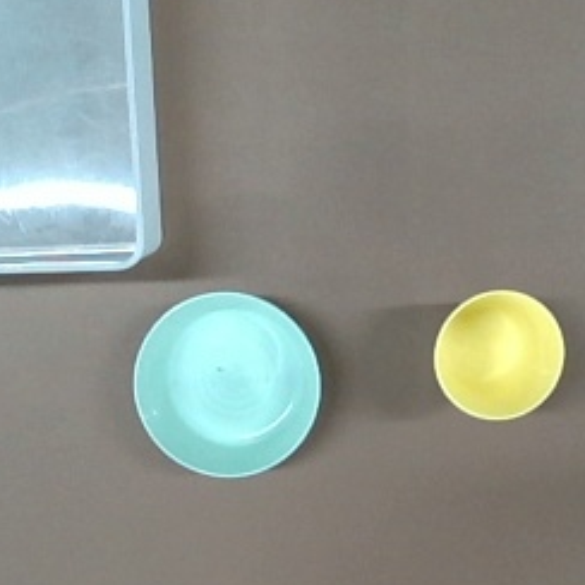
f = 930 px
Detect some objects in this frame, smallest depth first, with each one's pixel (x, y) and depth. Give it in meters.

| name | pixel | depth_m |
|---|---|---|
| yellow cup | [499, 356] | 0.611 |
| teal bowl | [226, 384] | 0.635 |

